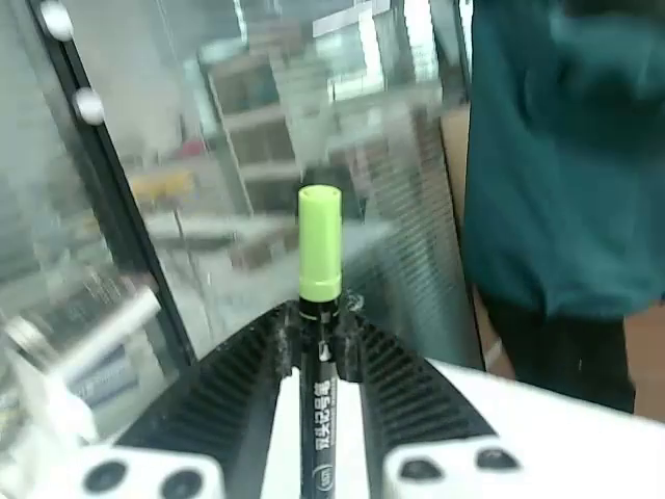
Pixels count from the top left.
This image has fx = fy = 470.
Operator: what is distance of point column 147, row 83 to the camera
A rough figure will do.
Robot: I'd estimate 687 mm.
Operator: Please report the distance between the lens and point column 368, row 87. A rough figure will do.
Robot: 1034 mm.
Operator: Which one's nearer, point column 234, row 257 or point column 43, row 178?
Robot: Point column 43, row 178 is closest.
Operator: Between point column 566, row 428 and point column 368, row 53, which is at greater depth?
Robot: Farther: point column 368, row 53
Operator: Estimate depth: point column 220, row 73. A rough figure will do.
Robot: Point column 220, row 73 sits about 776 mm away.
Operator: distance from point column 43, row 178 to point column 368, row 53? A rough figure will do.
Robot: Somewhere around 694 mm.
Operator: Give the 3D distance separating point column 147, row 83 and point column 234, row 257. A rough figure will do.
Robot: I get 310 mm.
